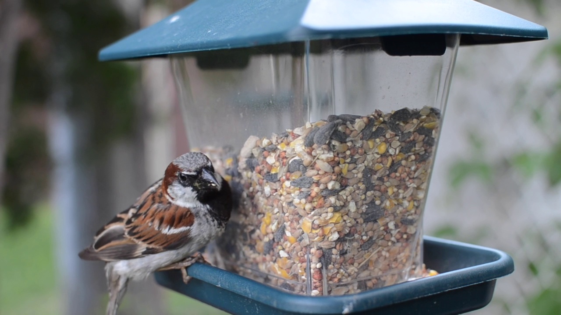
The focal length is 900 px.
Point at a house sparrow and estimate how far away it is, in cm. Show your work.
Location: (164, 225)
Opposite edges: (106, 276), (220, 175)
Size in pixels = √((220 - 106)² + (276 - 175)²) = 152 px
Actual size ≈ 10.0 cm
Distance from the camera = focal length × actual size / size in pixels = 900 × 10.0 / 152 = 59.2 cm
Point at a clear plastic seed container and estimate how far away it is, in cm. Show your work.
Location: (321, 155)
Opposite edges: (306, 43), (342, 292)
Size in pixels = √((342 - 306)² + (292 - 43)²) = 252 px
Actual size ≈ 14.6 cm
Distance from the camera = focal length × actual size / size in pixels = 900 × 14.6 / 252 = 52.1 cm
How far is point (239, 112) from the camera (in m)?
0.550
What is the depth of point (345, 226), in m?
0.513
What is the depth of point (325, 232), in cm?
51.2
